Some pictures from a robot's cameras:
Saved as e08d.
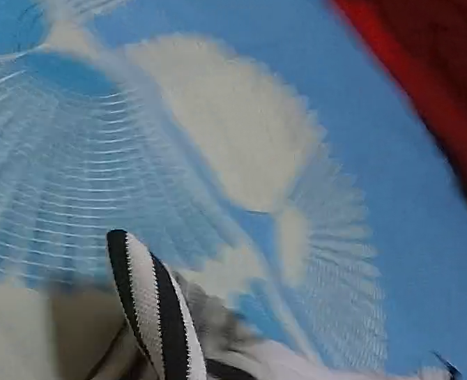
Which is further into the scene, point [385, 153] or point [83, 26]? point [385, 153]
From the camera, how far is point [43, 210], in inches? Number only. 8.4
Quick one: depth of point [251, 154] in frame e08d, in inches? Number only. 13.5
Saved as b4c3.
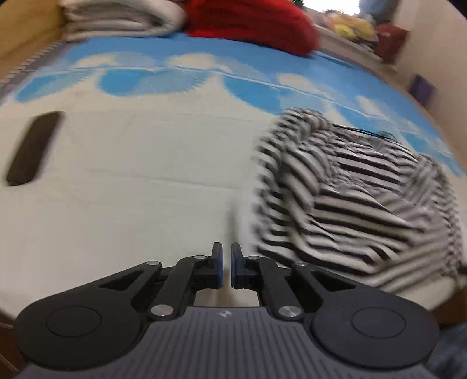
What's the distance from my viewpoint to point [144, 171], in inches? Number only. 10.1
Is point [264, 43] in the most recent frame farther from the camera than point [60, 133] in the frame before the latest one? Yes
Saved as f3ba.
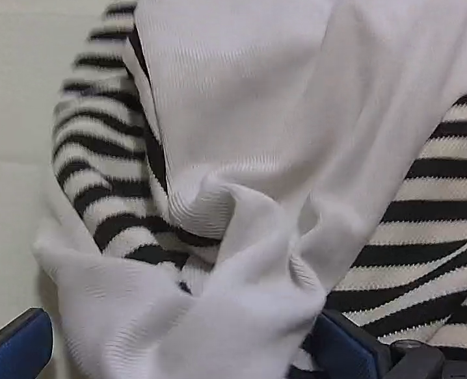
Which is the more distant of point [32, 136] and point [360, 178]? point [32, 136]
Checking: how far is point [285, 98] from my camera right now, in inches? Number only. 6.7
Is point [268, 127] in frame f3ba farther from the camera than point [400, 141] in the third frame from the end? No
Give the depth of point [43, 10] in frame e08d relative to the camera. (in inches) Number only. 10.4
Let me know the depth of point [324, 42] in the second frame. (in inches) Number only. 42.6
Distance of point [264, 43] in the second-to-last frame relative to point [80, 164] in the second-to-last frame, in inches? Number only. 33.5
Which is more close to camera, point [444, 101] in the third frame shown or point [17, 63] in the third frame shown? point [444, 101] in the third frame shown
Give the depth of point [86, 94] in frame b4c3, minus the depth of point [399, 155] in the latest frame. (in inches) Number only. 7.2
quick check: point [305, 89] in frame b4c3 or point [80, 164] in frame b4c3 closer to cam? point [80, 164] in frame b4c3
